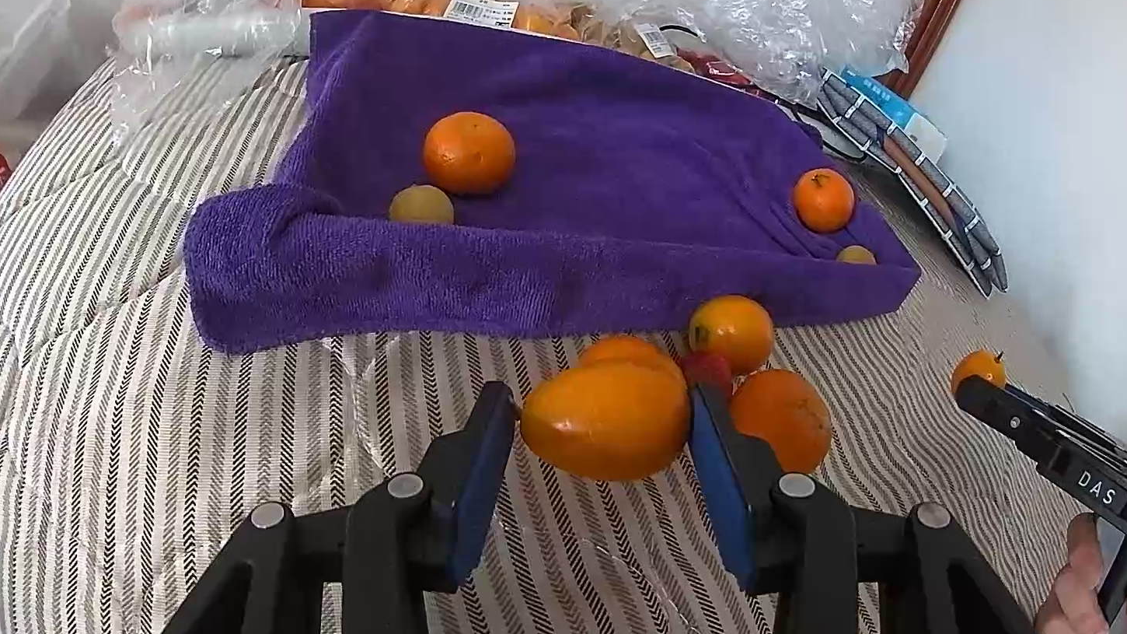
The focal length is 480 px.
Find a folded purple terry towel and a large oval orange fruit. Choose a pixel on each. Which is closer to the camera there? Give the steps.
Folded purple terry towel: pixel (608, 169), depth ≈ 25.9 cm
Large oval orange fruit: pixel (608, 422), depth ≈ 10.2 cm
Compare the depths: 10.2 < 25.9
Closer: large oval orange fruit
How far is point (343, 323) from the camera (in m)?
0.14
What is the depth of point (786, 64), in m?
0.39
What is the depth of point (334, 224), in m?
0.12
